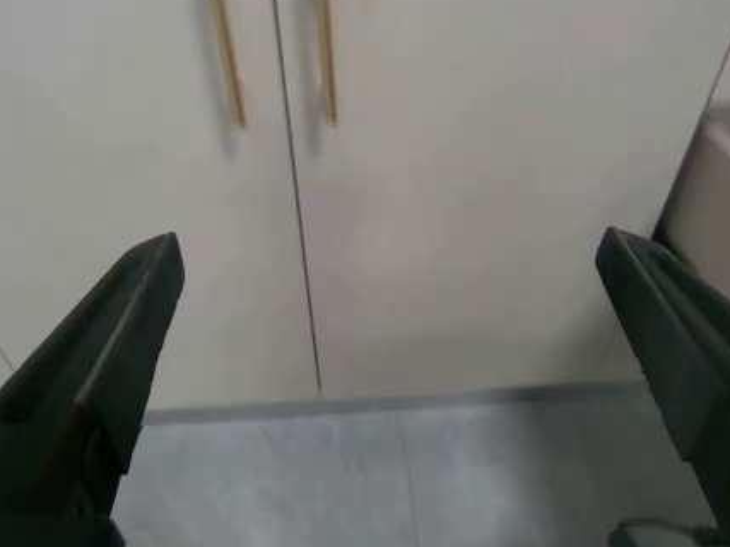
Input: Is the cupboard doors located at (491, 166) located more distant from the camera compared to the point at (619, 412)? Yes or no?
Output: No
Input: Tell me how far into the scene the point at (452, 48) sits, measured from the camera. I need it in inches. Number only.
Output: 18.4
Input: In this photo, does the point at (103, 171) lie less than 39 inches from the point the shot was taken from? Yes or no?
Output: Yes
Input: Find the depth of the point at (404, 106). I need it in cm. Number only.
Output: 49.8
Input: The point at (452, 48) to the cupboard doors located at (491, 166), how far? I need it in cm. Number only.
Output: 13.0
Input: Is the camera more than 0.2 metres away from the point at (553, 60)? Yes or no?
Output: Yes
